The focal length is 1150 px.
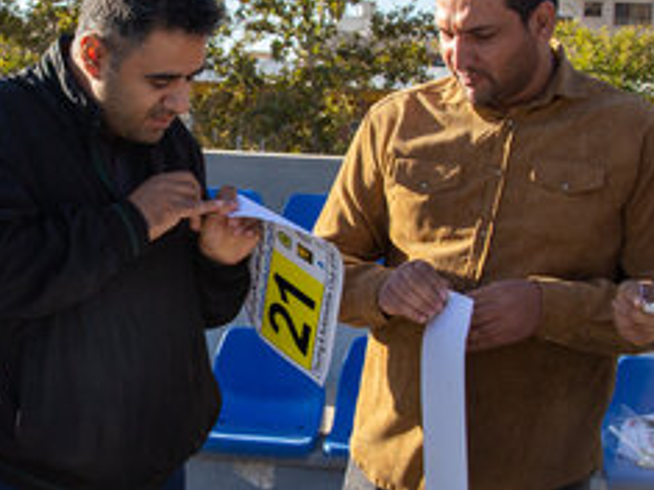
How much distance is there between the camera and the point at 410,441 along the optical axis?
2588 mm

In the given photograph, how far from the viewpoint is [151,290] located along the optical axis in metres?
2.30

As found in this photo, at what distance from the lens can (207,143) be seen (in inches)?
575

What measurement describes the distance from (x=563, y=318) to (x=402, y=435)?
441 millimetres

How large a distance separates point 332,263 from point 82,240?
55 centimetres

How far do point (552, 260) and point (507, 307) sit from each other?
0.78 feet

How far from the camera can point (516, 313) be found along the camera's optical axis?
7.98ft

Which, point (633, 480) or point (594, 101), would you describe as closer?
point (594, 101)

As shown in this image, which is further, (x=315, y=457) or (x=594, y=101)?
(x=315, y=457)

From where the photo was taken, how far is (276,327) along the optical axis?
2.55 m

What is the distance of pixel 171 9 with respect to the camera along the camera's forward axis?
2.15 metres

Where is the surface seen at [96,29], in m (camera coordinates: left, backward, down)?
(0.44, -2.18, -0.42)

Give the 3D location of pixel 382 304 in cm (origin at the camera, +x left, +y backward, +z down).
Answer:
(-11, -249, 13)

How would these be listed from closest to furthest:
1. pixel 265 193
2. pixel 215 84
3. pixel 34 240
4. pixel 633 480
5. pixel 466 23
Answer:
pixel 34 240 < pixel 466 23 < pixel 633 480 < pixel 265 193 < pixel 215 84

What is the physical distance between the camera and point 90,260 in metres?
2.07

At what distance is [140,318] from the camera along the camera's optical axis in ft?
7.42

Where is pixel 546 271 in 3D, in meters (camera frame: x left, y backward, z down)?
(-0.48, -2.61, 0.06)

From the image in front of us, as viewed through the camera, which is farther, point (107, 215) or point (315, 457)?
point (315, 457)

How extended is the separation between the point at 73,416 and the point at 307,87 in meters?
12.5

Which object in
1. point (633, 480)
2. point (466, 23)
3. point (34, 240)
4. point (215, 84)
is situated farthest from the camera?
point (215, 84)

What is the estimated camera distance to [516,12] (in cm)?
254

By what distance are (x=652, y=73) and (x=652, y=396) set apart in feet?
43.0

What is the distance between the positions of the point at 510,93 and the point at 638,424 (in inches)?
107
